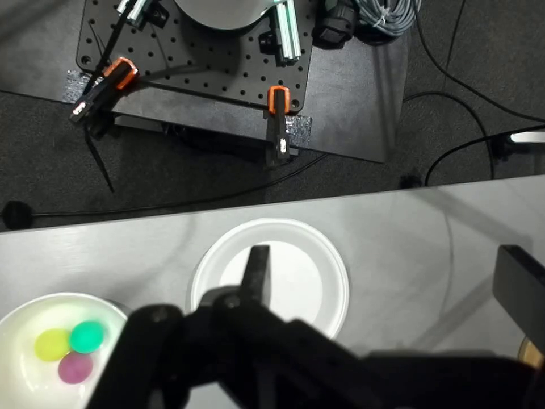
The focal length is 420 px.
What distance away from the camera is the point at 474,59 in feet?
4.941

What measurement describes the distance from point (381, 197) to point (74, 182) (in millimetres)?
1040

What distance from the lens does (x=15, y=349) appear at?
527 mm

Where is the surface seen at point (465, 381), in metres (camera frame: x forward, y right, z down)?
(0.085, 0.041, 0.037)

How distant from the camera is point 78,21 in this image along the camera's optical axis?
0.578 metres

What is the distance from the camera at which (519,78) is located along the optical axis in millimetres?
1535

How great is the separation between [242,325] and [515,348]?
74.5 cm

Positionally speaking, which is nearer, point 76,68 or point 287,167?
point 76,68

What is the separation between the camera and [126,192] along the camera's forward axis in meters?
1.348

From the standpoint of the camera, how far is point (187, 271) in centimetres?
59.5

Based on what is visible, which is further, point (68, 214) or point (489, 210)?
point (68, 214)

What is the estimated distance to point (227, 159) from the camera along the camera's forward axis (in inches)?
54.58

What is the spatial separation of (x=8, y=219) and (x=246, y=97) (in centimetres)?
102.6

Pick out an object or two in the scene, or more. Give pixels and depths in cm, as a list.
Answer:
- white bowl [6, 364]: 51.6 cm
- flat white plate [298, 284]: 61.0 cm
- small pinkish-magenta ball [75, 367]: 52.8 cm

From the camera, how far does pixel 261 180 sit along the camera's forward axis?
1.407m

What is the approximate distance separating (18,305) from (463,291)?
65.0 cm

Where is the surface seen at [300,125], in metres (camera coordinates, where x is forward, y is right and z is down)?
(0.613, 0.041, -0.117)

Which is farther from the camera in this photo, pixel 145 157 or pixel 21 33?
pixel 145 157
